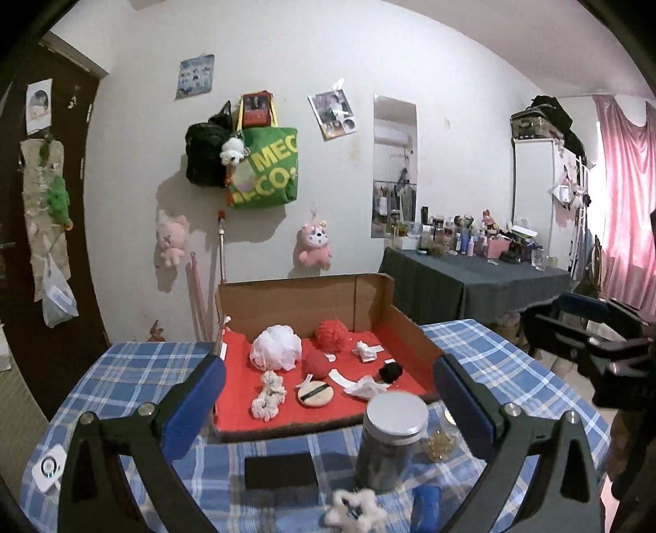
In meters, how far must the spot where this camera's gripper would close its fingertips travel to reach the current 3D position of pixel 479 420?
0.084

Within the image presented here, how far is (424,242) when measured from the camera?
52.53 inches

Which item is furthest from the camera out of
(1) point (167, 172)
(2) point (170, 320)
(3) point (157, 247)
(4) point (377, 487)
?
(2) point (170, 320)

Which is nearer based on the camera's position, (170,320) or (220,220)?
(220,220)

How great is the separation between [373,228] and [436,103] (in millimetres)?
994

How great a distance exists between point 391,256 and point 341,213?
368mm

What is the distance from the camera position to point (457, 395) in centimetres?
8.1

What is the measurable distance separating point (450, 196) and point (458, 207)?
0.107m

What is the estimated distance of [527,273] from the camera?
3.413 feet

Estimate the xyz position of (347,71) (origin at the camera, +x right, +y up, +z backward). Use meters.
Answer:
(0.107, 1.227, -1.060)

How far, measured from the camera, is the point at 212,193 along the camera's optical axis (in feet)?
3.715

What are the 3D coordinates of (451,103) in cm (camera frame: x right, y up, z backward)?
(84.5, 124.6, -124.3)

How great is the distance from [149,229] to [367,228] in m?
1.236

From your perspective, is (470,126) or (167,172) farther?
(470,126)

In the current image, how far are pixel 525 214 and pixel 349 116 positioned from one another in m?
1.537

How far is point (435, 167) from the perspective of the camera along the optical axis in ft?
4.500

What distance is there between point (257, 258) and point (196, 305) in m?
0.451

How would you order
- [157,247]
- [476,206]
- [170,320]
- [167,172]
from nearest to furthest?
[167,172] → [157,247] → [170,320] → [476,206]

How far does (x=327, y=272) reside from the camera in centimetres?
141.8

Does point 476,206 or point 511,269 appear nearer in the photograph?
point 511,269

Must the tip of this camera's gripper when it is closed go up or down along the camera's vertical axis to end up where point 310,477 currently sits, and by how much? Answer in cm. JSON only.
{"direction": "down", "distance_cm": 14.5}

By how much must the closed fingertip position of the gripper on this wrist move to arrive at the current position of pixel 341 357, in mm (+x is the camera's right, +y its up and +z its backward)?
(25, -109, -350)

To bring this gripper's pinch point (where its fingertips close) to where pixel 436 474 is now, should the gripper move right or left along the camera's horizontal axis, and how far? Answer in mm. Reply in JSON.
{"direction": "right", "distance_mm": 134}

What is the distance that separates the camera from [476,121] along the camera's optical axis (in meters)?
1.321

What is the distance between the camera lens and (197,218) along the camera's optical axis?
115.1 cm

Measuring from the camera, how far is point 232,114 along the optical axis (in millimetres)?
1016

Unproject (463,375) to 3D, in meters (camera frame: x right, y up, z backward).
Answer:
(0.053, -0.036, -0.085)
